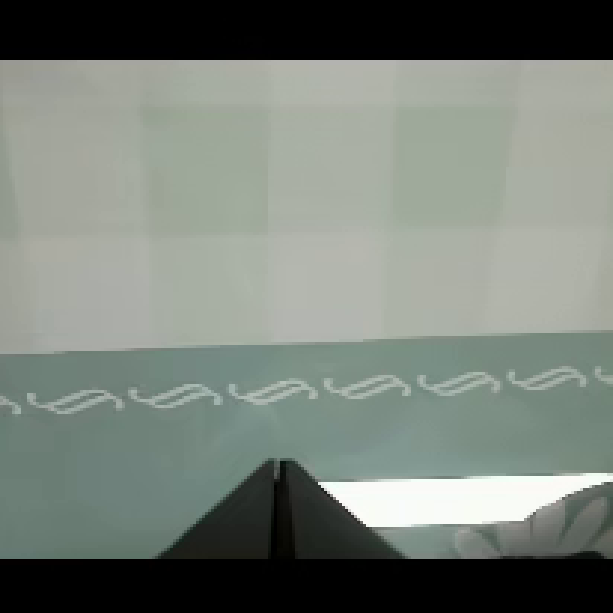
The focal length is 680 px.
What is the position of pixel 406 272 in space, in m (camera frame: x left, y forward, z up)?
(-0.037, 0.256, 0.013)

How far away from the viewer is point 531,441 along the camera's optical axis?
0.295 m

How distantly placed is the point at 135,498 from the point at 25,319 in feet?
0.281

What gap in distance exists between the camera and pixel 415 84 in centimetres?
23.4

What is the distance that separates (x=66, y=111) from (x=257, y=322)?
96 millimetres

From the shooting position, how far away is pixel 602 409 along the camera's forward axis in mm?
294

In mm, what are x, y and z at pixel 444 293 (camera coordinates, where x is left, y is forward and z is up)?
(-52, 262, 5)

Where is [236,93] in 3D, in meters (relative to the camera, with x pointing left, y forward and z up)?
(0.023, 0.222, 0.068)

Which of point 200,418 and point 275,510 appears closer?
point 275,510

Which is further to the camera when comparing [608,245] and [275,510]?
[608,245]

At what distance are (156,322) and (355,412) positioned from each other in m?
0.088

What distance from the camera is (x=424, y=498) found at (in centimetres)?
29.7

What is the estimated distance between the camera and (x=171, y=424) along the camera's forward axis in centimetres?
26.2

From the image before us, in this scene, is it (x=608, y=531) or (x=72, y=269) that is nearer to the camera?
(x=72, y=269)

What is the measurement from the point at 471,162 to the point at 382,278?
5.1 centimetres

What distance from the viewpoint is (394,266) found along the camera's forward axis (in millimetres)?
254

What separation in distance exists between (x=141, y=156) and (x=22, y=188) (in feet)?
0.132

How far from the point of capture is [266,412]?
0.268 meters

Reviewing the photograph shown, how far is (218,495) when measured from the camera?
277 mm

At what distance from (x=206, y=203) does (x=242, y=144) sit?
0.076 feet

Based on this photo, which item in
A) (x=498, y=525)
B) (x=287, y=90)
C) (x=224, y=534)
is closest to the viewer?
(x=224, y=534)

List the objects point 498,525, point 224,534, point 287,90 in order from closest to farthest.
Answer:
point 224,534 < point 287,90 < point 498,525

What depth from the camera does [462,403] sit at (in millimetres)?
282
